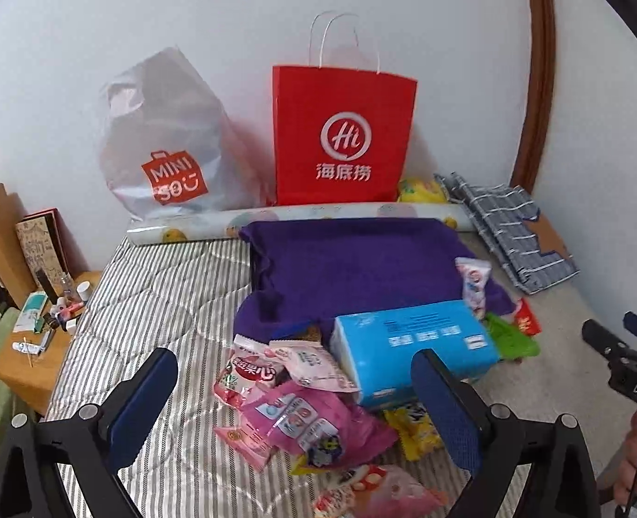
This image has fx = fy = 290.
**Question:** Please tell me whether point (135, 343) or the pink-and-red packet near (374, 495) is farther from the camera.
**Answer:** Point (135, 343)

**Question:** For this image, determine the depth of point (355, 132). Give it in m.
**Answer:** 0.435 metres

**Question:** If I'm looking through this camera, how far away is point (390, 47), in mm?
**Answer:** 454 millimetres

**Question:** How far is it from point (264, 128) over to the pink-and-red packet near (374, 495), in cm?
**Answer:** 58.0 centimetres

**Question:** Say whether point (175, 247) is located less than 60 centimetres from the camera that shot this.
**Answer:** Yes

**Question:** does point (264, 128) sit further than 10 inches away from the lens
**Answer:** Yes

